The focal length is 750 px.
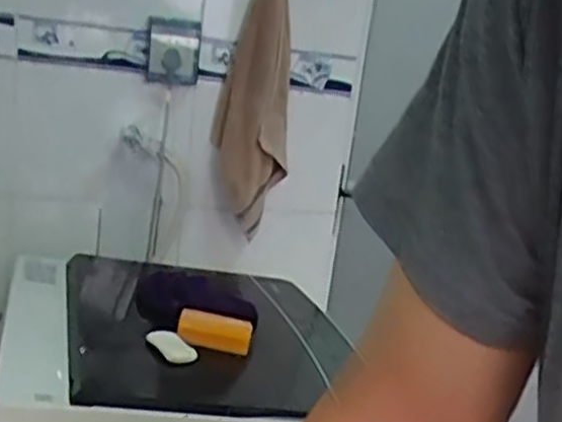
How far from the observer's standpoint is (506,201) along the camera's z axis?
0.298 meters

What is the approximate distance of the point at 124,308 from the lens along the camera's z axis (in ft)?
4.983

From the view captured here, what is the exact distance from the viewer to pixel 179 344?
1085 mm

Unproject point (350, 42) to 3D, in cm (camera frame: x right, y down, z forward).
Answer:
(15.1, -36.5, 163.8)

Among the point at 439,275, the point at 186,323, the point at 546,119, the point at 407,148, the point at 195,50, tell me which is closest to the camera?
the point at 546,119

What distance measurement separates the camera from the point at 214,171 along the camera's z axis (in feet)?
5.095

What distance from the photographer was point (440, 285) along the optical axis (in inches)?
12.75

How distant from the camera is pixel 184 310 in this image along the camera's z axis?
1.172m

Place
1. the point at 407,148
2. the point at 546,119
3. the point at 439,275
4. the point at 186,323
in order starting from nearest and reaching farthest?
the point at 546,119 < the point at 439,275 < the point at 407,148 < the point at 186,323

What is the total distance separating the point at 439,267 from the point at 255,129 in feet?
3.878

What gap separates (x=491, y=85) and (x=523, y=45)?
0.023 meters

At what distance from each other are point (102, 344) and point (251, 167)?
1.496ft

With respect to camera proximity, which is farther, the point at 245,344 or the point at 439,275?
the point at 245,344

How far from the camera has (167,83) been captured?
1.473m

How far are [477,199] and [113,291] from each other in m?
1.276

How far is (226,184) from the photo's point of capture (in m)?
1.509

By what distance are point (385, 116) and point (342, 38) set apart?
275mm

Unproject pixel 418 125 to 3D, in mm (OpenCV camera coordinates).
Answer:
(65, -40, 355)

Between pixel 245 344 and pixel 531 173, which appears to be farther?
pixel 245 344

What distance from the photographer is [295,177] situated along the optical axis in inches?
64.24

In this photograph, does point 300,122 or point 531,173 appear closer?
point 531,173

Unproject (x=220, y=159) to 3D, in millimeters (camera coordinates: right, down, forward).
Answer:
(-122, -103, 1516)

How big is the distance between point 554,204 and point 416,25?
5.282 feet
